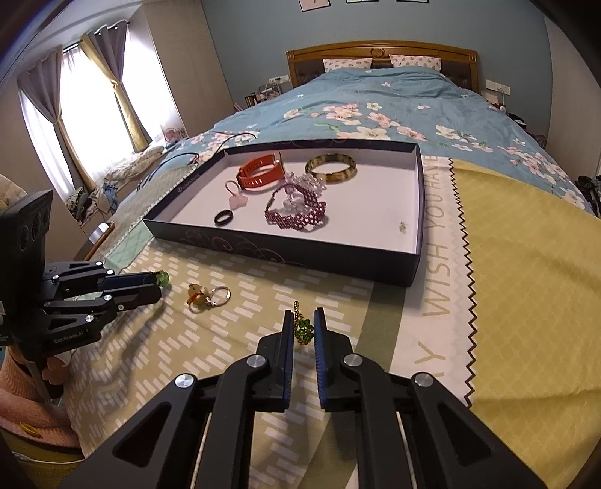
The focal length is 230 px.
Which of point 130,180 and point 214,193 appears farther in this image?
point 130,180

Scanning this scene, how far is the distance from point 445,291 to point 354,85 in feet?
4.491

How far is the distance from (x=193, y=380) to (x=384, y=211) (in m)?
0.195

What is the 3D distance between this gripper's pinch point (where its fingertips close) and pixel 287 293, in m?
0.037

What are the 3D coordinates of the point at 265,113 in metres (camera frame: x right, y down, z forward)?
(-0.190, -0.776, 1.028)

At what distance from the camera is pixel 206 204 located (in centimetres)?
27.8

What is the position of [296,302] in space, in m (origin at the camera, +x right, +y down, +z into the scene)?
(-0.003, 0.028, 0.155)

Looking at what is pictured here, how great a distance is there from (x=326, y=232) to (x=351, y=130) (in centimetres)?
44.5

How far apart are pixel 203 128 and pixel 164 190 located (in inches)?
95.16

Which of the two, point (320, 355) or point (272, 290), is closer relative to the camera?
point (320, 355)

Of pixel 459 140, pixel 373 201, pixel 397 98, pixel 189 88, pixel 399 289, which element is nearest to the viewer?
pixel 399 289

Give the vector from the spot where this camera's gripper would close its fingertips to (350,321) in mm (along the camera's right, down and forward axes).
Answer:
(29, 1, 9)

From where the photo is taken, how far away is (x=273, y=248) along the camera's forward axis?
0.554ft

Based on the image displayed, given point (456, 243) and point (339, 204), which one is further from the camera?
point (339, 204)

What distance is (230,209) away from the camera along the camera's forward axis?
0.834 feet

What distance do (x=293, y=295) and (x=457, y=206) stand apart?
17.7 cm

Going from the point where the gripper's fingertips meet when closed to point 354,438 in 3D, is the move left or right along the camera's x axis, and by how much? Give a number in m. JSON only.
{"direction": "right", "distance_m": 0.026}

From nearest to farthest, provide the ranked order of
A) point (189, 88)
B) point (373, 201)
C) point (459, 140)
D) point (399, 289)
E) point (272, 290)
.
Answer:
point (399, 289) → point (272, 290) → point (373, 201) → point (459, 140) → point (189, 88)

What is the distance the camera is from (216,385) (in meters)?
0.071

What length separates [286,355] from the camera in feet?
0.284

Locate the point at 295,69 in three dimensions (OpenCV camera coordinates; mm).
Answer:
(-69, -1907, 1729)

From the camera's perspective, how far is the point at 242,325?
15.2 centimetres

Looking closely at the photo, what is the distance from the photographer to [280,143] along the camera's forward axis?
30.1cm

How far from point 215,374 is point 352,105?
872 mm

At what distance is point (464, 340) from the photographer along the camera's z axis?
109 millimetres

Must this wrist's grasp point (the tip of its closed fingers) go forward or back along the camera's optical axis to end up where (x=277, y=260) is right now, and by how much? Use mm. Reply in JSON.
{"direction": "forward", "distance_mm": 53}

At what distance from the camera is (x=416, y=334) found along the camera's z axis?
122 millimetres
